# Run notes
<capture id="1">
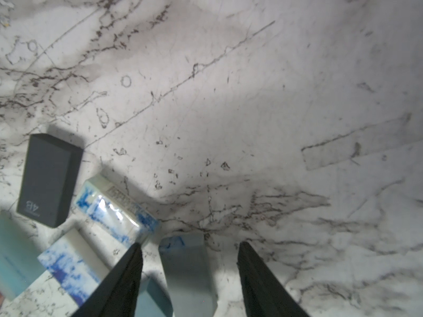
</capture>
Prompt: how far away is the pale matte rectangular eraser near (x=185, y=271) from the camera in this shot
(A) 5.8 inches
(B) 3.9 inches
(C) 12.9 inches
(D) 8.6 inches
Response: (B) 3.9 inches

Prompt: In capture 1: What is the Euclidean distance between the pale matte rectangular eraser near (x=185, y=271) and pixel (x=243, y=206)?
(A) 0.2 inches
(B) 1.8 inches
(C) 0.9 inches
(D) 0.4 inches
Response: (B) 1.8 inches

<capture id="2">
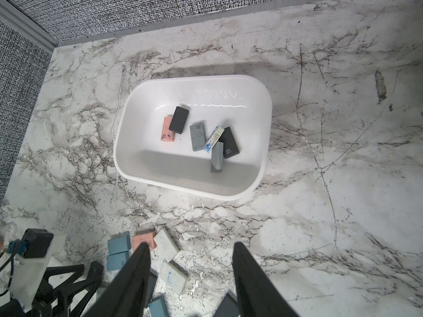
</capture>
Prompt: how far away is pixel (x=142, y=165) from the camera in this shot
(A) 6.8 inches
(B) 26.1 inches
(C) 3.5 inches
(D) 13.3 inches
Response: (D) 13.3 inches

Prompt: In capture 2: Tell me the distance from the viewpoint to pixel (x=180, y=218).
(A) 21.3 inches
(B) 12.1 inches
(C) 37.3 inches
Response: (B) 12.1 inches

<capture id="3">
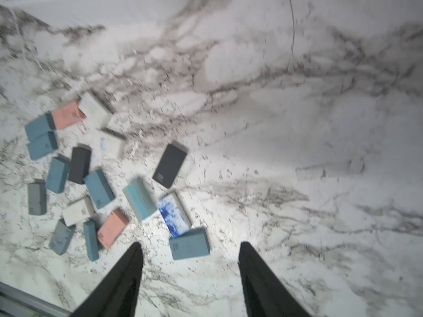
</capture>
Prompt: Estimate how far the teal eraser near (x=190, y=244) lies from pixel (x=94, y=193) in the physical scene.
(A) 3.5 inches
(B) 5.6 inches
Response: (B) 5.6 inches

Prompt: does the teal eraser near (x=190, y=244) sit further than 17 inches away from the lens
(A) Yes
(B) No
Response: (B) No

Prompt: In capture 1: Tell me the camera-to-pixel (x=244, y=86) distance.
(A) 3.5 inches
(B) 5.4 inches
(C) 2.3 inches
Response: (A) 3.5 inches

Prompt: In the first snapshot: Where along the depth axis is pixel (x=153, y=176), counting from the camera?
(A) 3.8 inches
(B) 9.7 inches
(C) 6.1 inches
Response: (A) 3.8 inches

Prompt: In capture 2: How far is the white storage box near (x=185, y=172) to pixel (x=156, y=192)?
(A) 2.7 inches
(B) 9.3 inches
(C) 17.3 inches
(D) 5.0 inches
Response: (A) 2.7 inches

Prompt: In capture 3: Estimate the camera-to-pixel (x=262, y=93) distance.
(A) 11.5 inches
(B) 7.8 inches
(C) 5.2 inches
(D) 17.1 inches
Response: (B) 7.8 inches

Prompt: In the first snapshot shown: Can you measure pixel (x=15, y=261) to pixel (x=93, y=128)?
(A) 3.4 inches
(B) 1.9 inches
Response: (A) 3.4 inches

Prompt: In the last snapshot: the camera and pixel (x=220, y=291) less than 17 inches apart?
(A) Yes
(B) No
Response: (A) Yes

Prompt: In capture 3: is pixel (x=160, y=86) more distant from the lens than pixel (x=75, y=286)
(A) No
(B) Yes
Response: (A) No

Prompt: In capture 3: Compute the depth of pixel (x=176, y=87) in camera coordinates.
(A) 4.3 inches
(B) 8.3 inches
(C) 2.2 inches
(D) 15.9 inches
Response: (B) 8.3 inches

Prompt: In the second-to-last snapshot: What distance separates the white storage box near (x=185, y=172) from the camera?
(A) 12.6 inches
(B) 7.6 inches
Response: (A) 12.6 inches

